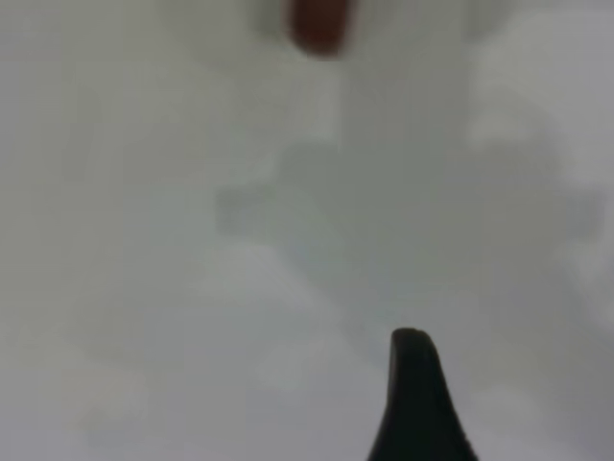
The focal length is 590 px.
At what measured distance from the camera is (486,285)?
0.269 metres

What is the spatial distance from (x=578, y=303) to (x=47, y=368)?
0.873 feet

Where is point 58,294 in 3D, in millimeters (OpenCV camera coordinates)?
(-126, 28, 294)

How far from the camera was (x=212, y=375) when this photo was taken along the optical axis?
11.96 inches

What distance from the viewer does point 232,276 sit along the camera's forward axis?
280mm

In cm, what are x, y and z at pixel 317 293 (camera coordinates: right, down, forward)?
(0.2, 2.7, 27.9)

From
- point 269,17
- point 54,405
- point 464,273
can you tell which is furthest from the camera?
point 54,405

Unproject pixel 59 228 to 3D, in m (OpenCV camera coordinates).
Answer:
(-0.119, -0.004, 0.279)

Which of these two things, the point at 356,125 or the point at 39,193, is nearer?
the point at 356,125

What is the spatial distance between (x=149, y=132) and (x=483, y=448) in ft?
0.742

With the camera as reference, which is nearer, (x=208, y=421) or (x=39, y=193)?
(x=39, y=193)

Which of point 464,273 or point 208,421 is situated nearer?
point 464,273

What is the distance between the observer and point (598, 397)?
286mm

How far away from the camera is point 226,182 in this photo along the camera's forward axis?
0.262 meters

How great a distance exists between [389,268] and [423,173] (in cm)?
4.7

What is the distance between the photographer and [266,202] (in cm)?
26.4

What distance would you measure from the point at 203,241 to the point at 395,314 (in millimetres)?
97

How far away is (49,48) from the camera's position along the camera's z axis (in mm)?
247

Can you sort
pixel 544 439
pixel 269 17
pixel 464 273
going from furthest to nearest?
pixel 544 439 > pixel 464 273 > pixel 269 17

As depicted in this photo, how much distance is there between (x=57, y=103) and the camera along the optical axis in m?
0.256

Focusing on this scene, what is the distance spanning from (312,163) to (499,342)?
0.404 ft

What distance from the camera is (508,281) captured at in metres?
0.268

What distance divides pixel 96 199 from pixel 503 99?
0.183 m
